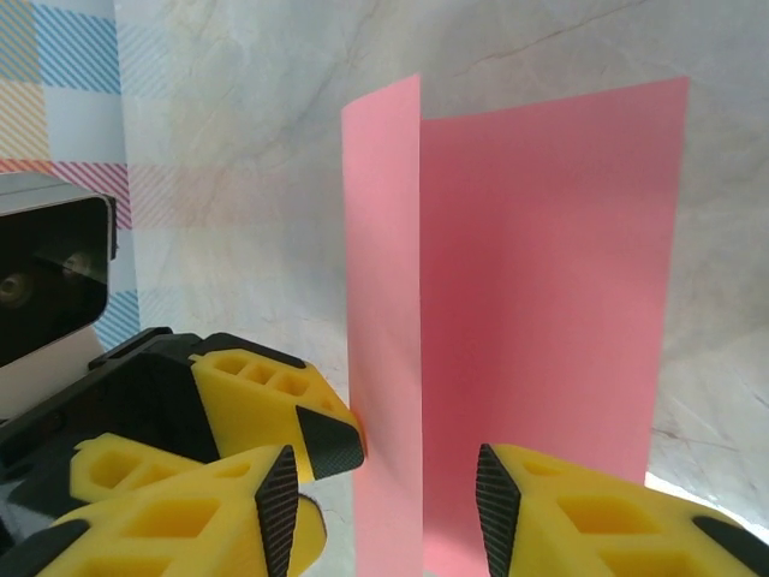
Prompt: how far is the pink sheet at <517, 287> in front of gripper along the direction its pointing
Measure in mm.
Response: 71 mm more.

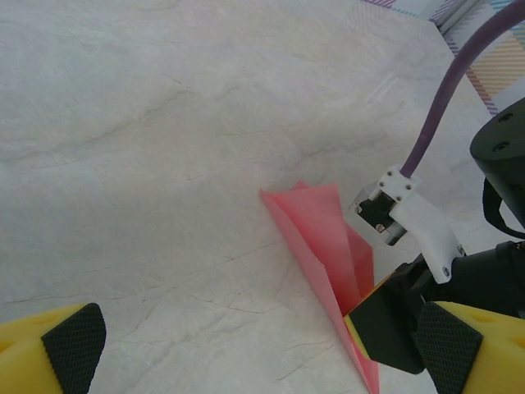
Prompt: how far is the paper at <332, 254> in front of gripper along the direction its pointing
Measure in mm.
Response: 188 mm more.

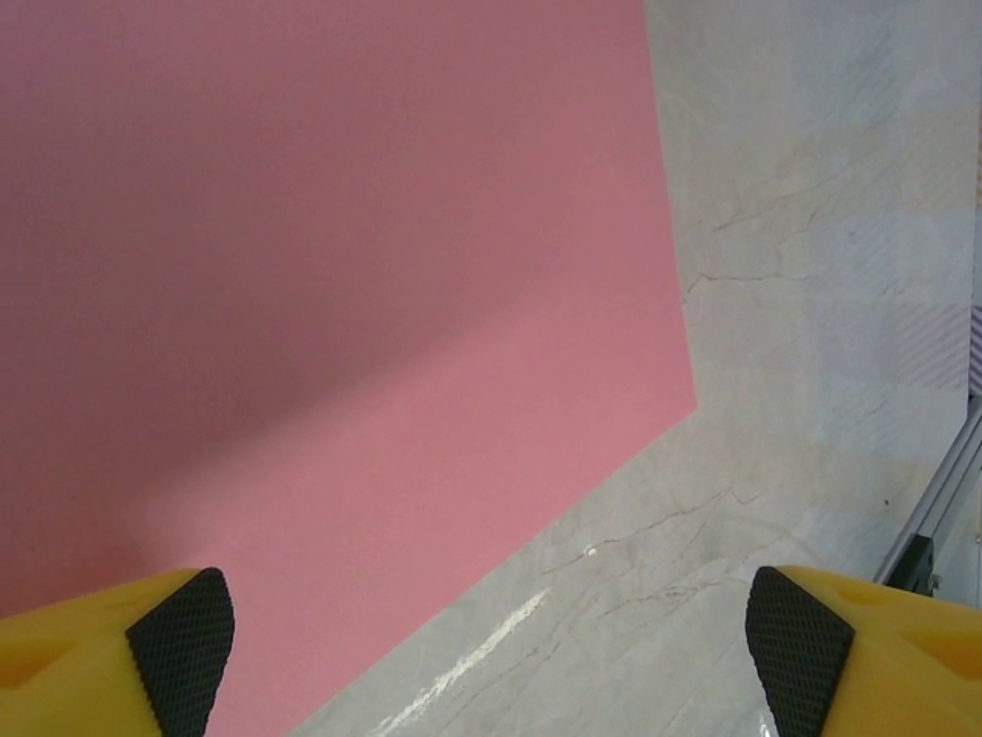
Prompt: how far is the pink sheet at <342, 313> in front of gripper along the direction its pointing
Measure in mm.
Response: 42 mm more.

